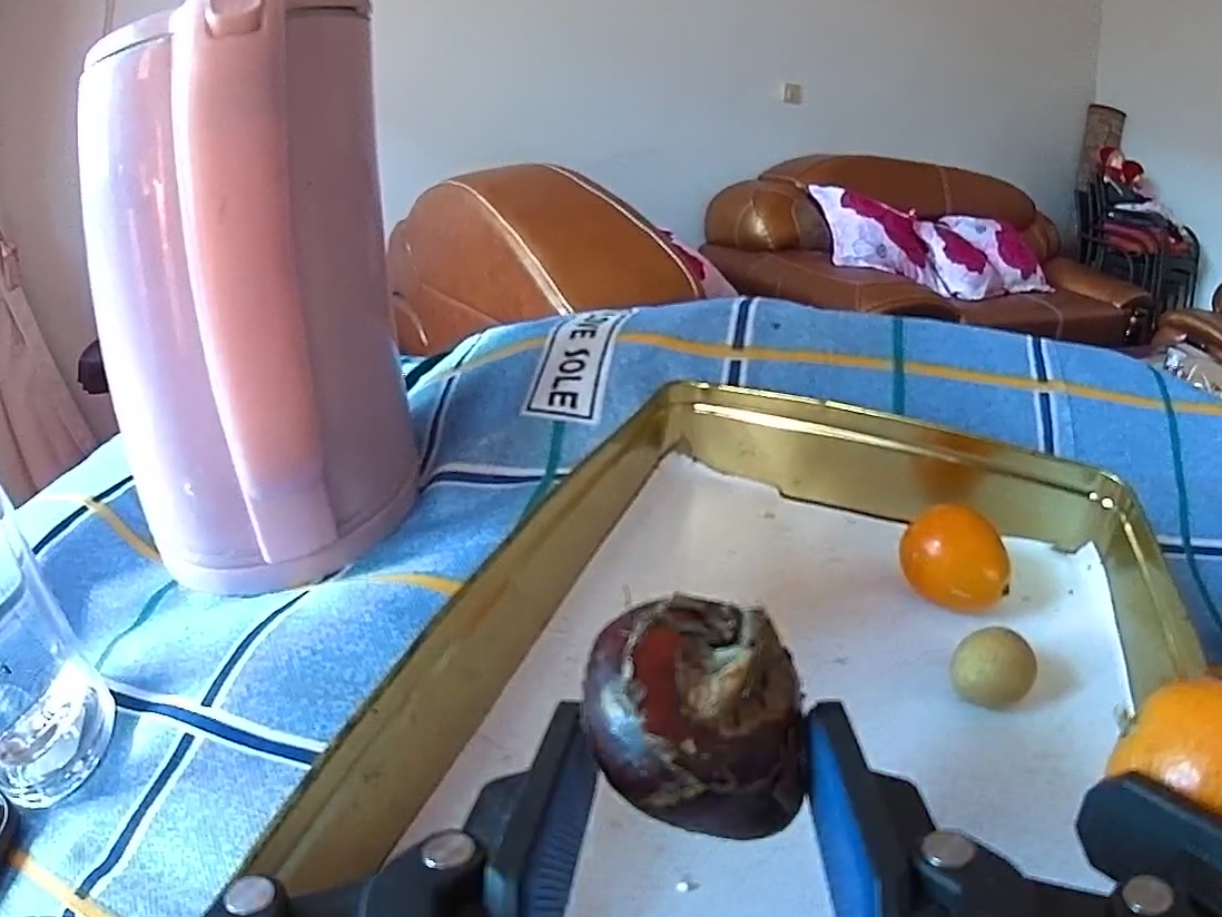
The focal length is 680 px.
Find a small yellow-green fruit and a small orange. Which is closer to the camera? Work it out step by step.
Small yellow-green fruit: at (994, 666), depth ≈ 18.8 cm
Small orange: at (951, 555), depth ≈ 22.0 cm
Compare the depths: 18.8 < 22.0
Closer: small yellow-green fruit
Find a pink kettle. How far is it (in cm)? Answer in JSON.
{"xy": [233, 228], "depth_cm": 12.6}
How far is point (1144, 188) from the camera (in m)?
3.076
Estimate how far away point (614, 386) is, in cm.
30.5
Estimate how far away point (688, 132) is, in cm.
222.3
